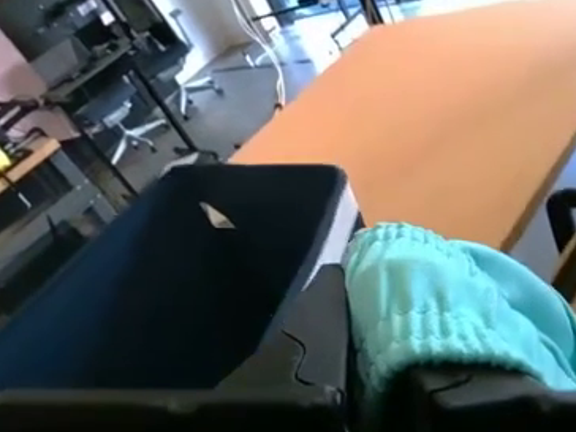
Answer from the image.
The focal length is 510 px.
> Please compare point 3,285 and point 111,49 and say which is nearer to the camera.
point 3,285
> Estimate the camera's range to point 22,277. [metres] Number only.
2.477
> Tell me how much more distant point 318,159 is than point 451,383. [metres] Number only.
0.985
